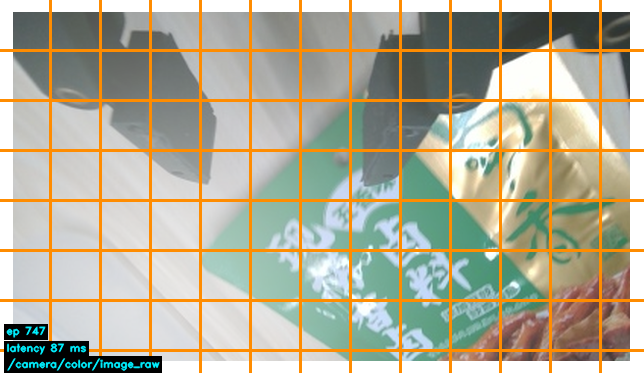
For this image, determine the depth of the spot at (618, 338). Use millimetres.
~148 mm
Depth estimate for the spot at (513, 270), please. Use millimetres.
~157 mm
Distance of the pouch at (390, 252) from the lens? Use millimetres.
~152 mm
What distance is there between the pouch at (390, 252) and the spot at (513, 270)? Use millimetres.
~61 mm
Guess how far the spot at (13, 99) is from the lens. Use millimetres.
~135 mm
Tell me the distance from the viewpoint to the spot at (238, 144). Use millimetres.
~142 mm
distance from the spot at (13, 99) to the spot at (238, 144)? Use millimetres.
~94 mm
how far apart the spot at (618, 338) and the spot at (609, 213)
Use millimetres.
~57 mm
